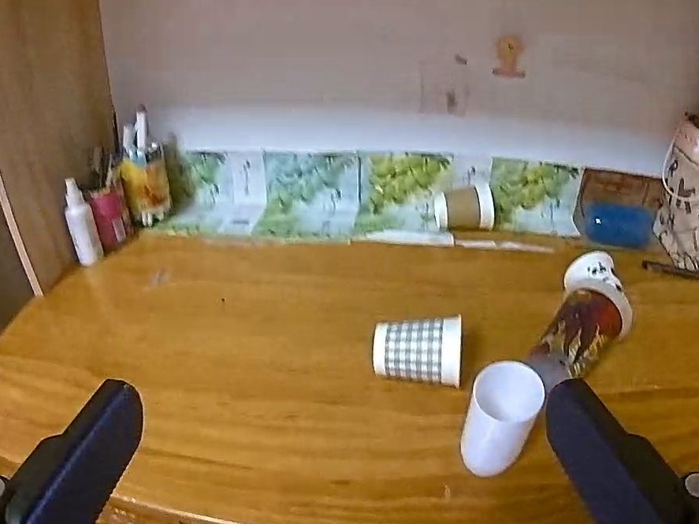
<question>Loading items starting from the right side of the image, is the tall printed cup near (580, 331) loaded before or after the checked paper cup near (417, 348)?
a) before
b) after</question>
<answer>a</answer>
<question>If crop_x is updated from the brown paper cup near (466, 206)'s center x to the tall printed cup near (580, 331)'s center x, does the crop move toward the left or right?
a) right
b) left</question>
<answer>a</answer>
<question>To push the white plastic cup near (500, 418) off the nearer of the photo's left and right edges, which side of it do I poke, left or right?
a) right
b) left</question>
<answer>b</answer>
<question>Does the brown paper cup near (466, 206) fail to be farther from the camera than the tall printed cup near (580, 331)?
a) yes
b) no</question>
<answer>b</answer>
